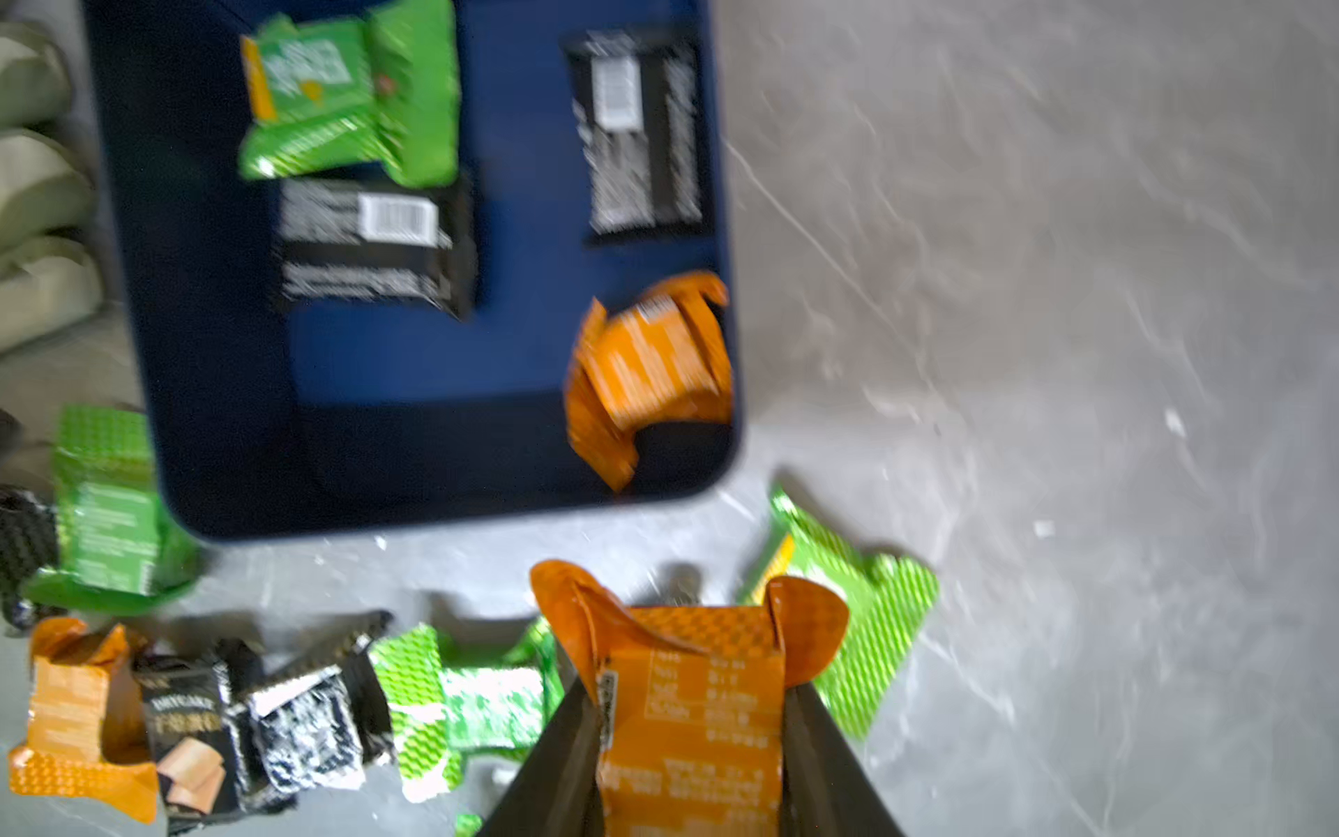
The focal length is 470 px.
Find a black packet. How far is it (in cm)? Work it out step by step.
Location: (369, 239)
Endpoints: (275, 252), (475, 245)
Apparent size = √((475 - 275)² + (252 - 245)²) = 200 px
Actual size ≈ 7.8 cm
Distance from the camera = focal length × actual size / apparent size = 470 × 7.8 / 200 = 18.3 cm
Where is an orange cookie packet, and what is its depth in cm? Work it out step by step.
Location: (648, 373)
Endpoints: (567, 385), (732, 377)
Apparent size = √((732 - 567)² + (385 - 377)²) = 165 px
Actual size ≈ 6.3 cm
Distance from the camera = focal length × actual size / apparent size = 470 × 6.3 / 165 = 17.9 cm
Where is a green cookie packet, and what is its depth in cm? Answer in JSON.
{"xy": [886, 588], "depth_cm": 19.5}
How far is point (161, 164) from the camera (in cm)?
15.7
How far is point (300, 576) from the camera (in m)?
0.209
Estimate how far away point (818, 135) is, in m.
0.192
